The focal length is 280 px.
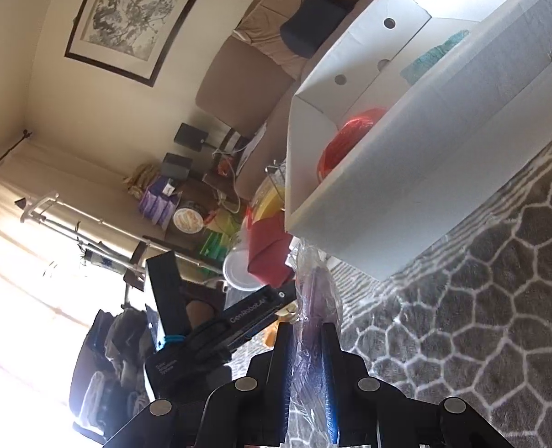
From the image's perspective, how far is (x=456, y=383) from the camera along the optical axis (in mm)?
127

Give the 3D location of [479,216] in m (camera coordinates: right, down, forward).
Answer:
(0.148, -0.010, 0.168)

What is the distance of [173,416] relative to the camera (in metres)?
0.06

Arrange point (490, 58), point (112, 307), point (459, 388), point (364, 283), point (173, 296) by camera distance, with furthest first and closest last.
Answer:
point (112, 307) > point (364, 283) > point (173, 296) > point (459, 388) > point (490, 58)

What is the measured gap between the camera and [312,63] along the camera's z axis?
3.705ft

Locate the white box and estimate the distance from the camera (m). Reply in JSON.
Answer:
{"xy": [457, 135], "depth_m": 0.133}

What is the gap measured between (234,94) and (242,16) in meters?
0.54

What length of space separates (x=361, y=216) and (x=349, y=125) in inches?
3.81

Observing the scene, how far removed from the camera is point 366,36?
392mm

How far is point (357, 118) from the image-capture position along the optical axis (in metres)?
0.22

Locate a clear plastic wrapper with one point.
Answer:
(313,299)

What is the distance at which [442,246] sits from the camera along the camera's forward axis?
190mm

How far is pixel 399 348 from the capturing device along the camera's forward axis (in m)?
0.18

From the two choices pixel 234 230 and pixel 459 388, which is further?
pixel 234 230

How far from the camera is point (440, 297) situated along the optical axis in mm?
172

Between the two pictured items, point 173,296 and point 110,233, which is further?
point 110,233

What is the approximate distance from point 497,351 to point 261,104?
66.41 inches

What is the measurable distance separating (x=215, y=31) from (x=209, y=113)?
581mm

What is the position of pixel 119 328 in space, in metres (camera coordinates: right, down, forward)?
(-0.726, 0.446, 1.076)
